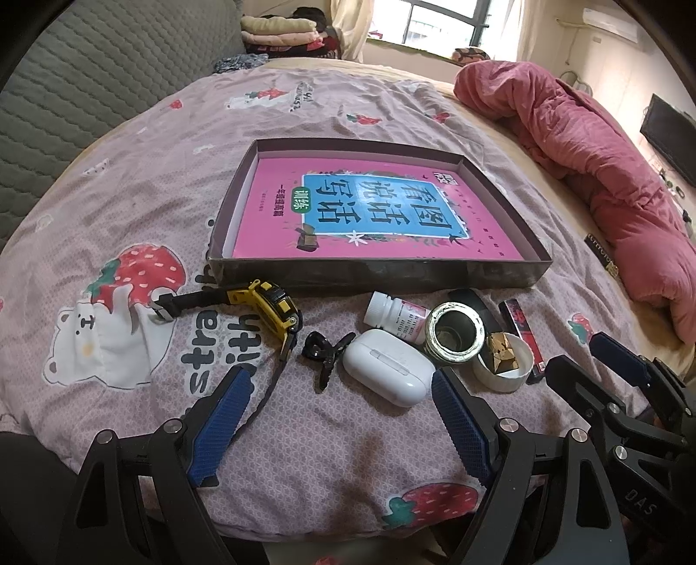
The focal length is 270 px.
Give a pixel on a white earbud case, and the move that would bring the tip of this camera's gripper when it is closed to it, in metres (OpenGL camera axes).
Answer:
(387,374), offset (0.026, -0.011, -0.024)

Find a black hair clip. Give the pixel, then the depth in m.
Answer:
[324,350], 0.169 m

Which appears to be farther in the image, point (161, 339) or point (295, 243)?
point (295, 243)

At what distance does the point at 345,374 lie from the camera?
0.557 feet

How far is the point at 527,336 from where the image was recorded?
194 millimetres

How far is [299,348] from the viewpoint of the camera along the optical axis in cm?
17.6

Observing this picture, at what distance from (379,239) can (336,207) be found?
59 mm

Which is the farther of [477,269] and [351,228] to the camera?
[351,228]

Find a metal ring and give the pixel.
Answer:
(455, 335)

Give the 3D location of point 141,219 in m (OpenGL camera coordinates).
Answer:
(-0.215, 0.084, -0.217)

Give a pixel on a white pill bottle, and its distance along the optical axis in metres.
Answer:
[392, 313], 0.184 metres

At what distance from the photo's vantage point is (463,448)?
78 mm

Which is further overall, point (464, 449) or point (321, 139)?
point (321, 139)

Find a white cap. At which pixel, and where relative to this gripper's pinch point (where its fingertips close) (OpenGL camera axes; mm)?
(503, 382), offset (114, -25, -29)

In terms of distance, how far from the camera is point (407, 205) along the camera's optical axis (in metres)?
0.274

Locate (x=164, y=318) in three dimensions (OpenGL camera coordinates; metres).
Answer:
(-0.129, -0.015, -0.162)

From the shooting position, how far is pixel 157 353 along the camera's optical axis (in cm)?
14.7

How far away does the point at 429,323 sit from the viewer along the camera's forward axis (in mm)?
174

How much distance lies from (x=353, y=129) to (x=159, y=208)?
34.8cm

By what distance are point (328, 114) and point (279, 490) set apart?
565mm

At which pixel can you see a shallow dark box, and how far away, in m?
(374, 274), 0.190 m

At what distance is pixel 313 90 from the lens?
20.94 inches

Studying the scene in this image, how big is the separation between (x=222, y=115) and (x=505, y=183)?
0.560 meters
